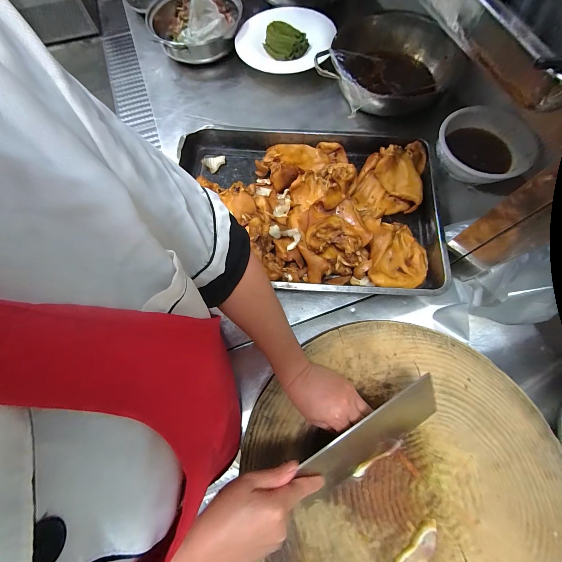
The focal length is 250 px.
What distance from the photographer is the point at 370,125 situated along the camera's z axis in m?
0.673

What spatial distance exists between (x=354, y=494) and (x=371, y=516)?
1.31 inches

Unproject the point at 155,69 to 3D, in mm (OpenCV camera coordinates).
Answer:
(-408, -687, 802)

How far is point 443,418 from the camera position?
0.374 meters

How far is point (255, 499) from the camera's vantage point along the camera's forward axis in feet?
0.850

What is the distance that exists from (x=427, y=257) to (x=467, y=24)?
0.354m

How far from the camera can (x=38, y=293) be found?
112 millimetres

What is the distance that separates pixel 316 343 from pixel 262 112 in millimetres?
650

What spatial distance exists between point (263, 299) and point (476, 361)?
1.170 ft

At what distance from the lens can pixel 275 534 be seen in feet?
0.825

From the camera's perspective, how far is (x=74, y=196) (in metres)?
0.118

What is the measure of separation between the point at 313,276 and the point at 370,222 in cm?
15.6

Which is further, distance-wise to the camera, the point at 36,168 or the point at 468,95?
the point at 468,95

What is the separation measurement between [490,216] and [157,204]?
1.933ft

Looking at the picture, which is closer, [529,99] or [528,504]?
[529,99]

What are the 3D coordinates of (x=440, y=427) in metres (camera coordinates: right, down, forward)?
(0.239, 0.220, 0.371)

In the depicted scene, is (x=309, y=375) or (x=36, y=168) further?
(x=309, y=375)

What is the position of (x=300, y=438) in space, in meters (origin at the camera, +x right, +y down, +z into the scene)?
(0.030, 0.237, 0.373)

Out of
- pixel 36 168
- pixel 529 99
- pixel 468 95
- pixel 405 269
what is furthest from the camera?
pixel 468 95

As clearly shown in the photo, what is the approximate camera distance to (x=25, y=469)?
9.7cm

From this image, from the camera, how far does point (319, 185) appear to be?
1.763ft

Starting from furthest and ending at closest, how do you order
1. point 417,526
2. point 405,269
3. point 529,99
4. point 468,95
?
point 468,95
point 405,269
point 417,526
point 529,99

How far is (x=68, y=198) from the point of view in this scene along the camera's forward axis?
0.386 feet
